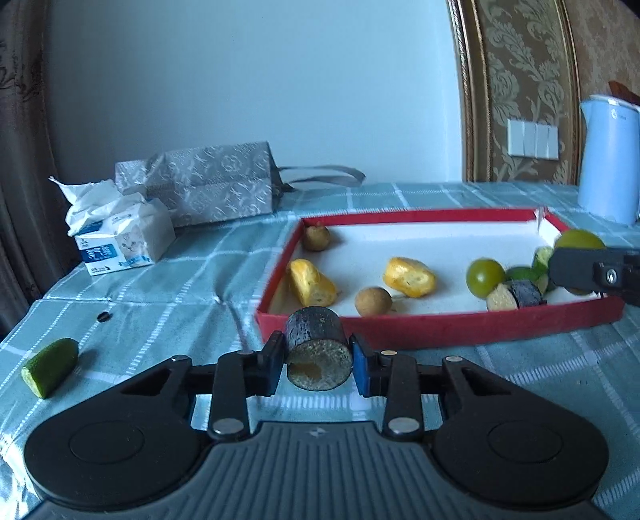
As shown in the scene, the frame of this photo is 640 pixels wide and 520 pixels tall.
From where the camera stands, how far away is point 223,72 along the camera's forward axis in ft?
2.017

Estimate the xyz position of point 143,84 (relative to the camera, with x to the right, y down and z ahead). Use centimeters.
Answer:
(-48.7, -51.1, 61.8)

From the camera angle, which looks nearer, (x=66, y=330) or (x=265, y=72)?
(x=66, y=330)

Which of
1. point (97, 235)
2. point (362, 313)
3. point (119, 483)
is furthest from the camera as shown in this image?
point (97, 235)

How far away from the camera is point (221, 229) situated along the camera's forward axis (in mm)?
451

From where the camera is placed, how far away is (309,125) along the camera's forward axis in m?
0.676

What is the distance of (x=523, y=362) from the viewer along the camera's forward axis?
0.161 meters

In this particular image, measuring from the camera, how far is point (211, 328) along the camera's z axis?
0.770 ft

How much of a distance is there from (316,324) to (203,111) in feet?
2.432

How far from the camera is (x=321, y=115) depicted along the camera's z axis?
66.3 centimetres

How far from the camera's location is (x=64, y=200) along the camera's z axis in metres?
0.754

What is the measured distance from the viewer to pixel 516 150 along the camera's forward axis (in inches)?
22.64

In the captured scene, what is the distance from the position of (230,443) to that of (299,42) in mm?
780

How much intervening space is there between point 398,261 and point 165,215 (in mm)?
347

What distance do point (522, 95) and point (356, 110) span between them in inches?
17.03

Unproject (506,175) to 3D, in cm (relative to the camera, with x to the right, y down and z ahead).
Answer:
(47.3, -22.7, 61.4)

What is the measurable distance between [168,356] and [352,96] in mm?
673

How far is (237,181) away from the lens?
1.502ft

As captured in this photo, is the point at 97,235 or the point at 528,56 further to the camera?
the point at 528,56

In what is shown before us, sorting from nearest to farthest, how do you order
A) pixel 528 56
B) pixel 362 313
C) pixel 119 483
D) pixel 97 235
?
pixel 119 483 < pixel 362 313 < pixel 97 235 < pixel 528 56

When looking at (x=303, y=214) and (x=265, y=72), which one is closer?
(x=303, y=214)

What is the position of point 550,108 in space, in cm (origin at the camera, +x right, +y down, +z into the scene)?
(60.2, -40.8, 51.3)

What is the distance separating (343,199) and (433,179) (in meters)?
0.349
